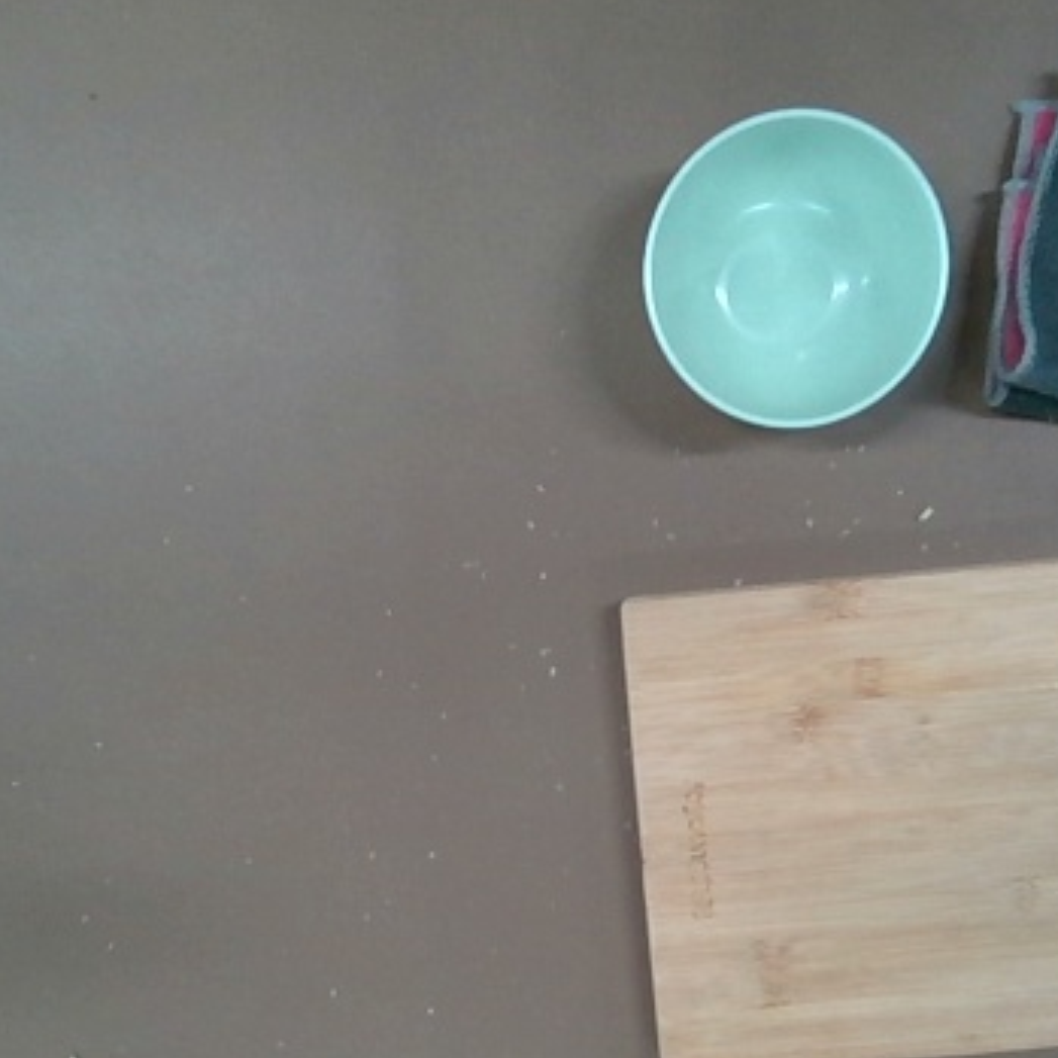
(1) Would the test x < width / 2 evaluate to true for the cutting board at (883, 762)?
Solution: no
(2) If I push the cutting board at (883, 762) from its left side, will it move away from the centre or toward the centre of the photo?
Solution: away from the centre
